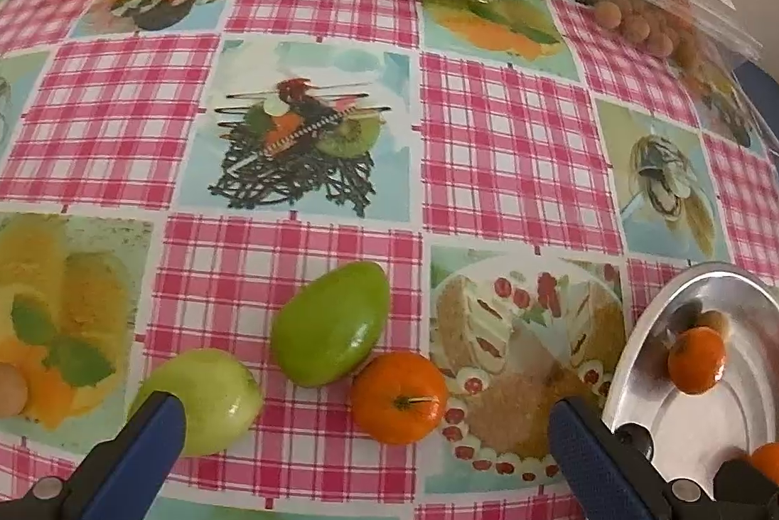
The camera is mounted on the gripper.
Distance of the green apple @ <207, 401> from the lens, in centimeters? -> approximately 14.0 centimeters
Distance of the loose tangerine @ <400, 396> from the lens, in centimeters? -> approximately 15.4 centimeters
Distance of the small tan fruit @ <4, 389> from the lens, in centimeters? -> approximately 13.7 centimeters
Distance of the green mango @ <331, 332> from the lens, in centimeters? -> approximately 15.5 centimeters
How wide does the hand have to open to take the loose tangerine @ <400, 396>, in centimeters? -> approximately 3.7 centimeters
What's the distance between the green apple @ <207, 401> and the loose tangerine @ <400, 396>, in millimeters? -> approximately 69 millimeters
